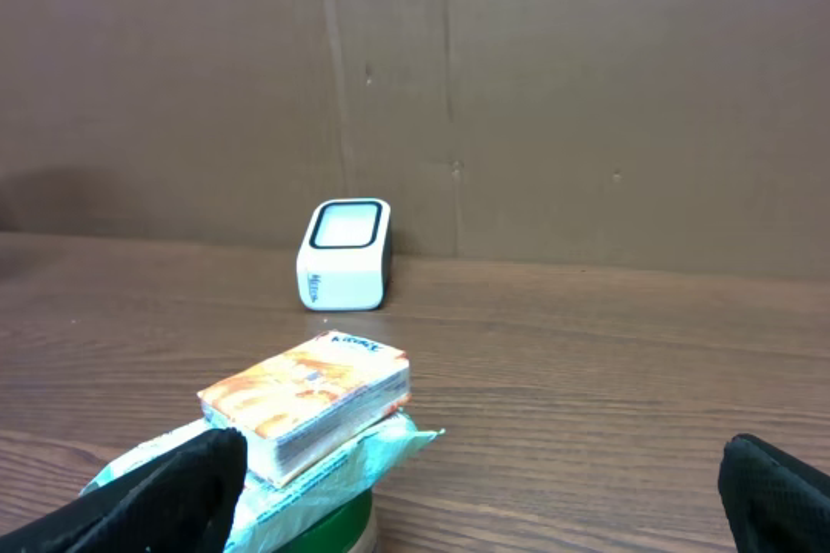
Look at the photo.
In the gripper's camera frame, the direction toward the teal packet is down.
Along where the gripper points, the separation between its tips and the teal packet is 0.058 m.
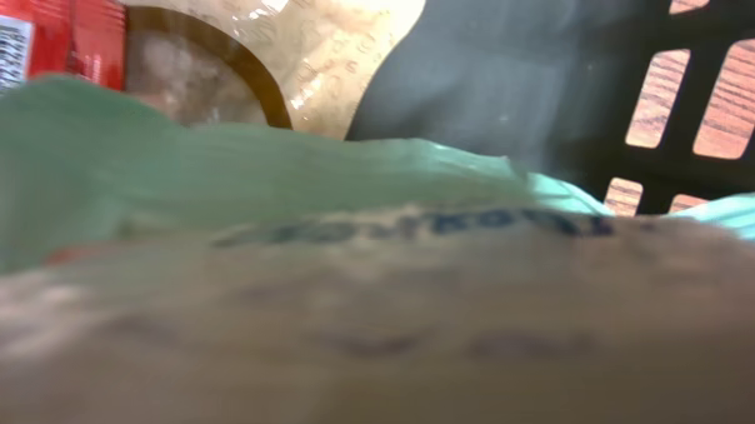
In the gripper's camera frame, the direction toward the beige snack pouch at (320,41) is up.
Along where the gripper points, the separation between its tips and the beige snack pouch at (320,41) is 0.052 m.
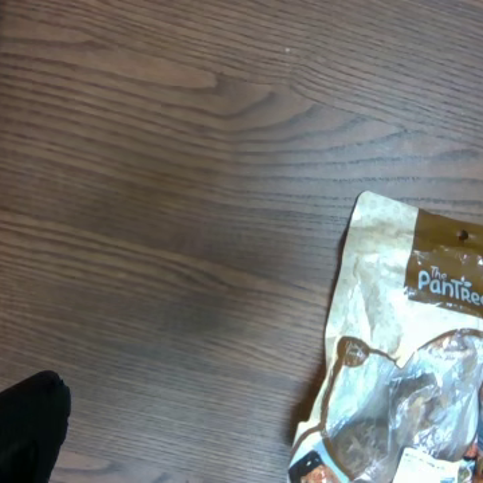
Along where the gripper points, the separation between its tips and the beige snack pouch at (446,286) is 0.175 m.
